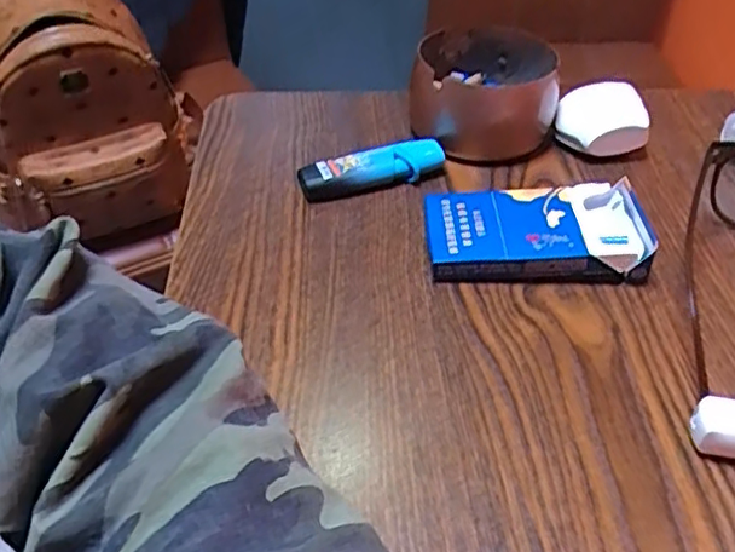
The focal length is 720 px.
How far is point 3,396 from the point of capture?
220 millimetres

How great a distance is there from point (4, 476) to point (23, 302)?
5.6 cm

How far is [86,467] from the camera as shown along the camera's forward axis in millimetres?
214

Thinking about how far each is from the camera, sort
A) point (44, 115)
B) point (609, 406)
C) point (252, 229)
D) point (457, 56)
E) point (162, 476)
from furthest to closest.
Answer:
point (44, 115), point (457, 56), point (252, 229), point (609, 406), point (162, 476)

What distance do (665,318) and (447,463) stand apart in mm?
134

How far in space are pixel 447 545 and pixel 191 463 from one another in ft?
0.334

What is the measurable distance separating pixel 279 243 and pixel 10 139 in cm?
50.0

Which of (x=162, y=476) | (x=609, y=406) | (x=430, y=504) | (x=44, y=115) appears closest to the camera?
(x=162, y=476)

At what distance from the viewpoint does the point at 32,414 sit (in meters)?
0.212

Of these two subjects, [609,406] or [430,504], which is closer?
[430,504]

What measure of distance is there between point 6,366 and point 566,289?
0.244 m

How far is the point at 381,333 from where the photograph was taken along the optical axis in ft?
1.077

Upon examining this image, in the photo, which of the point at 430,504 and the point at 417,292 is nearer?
the point at 430,504

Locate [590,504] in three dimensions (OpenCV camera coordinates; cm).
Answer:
(8.2, 8.4, 26.6)

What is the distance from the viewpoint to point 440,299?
0.344m

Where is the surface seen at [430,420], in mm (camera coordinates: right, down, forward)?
(26, 58, 291)

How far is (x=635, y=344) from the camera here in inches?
12.79

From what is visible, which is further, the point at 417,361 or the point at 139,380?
the point at 417,361

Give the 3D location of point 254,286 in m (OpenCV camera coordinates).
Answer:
(-0.054, 0.005, 0.347)

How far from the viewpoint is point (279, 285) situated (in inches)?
13.74

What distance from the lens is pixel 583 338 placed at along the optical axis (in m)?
0.326

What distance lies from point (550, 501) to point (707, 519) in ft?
0.183

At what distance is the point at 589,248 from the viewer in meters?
0.345
